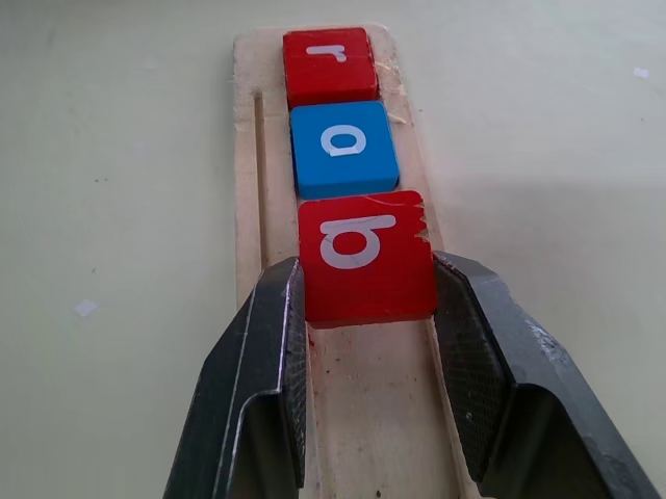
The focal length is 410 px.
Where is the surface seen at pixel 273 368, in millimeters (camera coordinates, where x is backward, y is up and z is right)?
(-62, -18, -8)

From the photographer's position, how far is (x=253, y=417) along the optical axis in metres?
0.06

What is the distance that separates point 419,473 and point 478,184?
0.09 m

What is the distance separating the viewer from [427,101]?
14.8 cm

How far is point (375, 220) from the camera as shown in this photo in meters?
0.10

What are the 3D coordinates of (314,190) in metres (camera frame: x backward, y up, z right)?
(-0.122, 0.017, -0.004)

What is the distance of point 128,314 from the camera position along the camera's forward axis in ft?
0.36

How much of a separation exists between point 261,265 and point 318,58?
77 mm

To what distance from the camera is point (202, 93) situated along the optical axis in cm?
14.5

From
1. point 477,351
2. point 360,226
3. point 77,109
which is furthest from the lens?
point 77,109

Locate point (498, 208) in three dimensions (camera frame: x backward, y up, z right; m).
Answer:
(-0.128, 0.013, 0.054)

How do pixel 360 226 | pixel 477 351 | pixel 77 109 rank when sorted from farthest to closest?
pixel 77 109 → pixel 360 226 → pixel 477 351

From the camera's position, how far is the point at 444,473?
0.09 meters

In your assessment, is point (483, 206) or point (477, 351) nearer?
point (477, 351)

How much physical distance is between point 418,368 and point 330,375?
23 millimetres

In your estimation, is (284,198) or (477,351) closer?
(477,351)

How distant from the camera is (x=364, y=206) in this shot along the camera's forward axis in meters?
0.10

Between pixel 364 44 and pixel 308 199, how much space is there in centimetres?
6.4

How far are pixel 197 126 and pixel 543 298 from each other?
122 mm

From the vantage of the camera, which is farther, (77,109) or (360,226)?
(77,109)

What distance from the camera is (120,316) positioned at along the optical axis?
4.37 inches

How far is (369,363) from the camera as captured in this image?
0.348ft

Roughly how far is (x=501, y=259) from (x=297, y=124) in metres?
0.07
